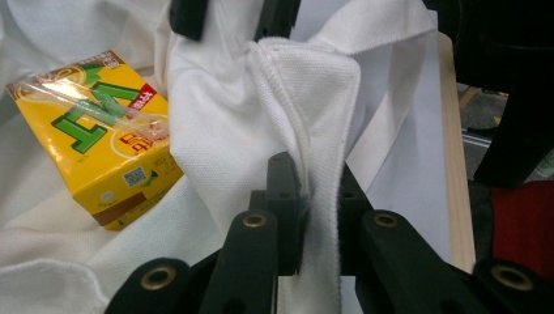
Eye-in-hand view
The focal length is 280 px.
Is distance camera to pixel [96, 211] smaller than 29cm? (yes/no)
yes
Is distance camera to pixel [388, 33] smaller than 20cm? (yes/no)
yes
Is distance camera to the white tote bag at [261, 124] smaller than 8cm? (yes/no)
no
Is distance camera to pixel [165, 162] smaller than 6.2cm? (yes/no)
no
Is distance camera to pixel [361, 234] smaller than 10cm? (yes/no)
yes
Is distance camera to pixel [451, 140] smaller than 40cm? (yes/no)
yes
